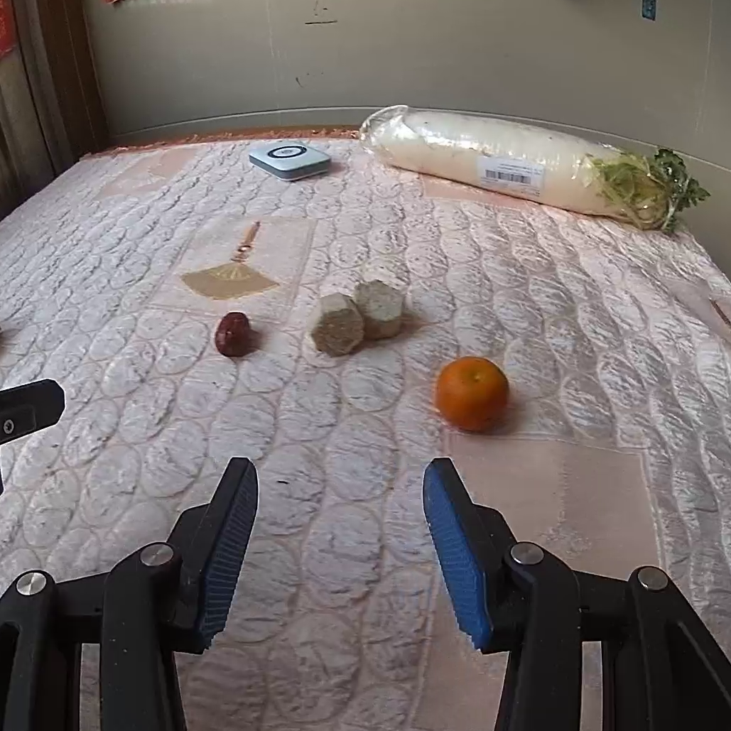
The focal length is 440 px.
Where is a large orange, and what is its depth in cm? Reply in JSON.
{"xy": [469, 386], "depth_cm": 18.1}
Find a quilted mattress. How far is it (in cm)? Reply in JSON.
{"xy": [655, 440], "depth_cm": 17.4}
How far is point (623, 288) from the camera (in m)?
0.26
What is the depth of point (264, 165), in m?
0.42
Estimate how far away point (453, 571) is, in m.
0.08
